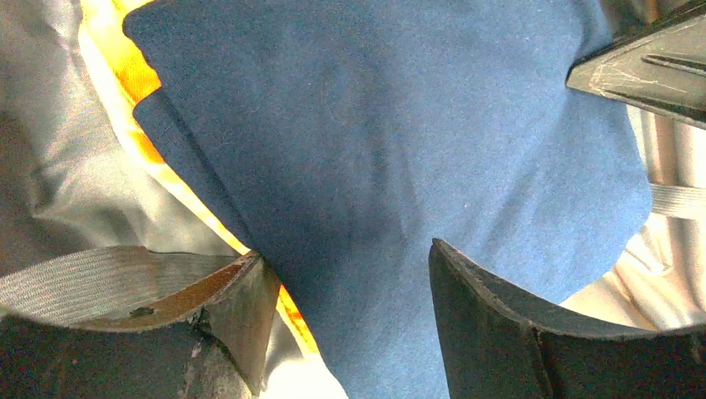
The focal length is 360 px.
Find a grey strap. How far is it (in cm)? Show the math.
Pixel: (678, 201)
Opposite edges: (676, 217), (679, 186)
Apparent size = √((679 − 676)² + (217 − 186)²) = 31 px
Real size ≈ 2.2 cm
Depth = focal length × real size ÷ apparent size = 360 × 2.2 ÷ 31 = 25.5 cm
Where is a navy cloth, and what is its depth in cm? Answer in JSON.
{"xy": [369, 125], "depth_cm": 15.4}
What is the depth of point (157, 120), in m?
0.12
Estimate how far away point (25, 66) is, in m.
0.14
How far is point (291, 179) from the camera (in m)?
0.14
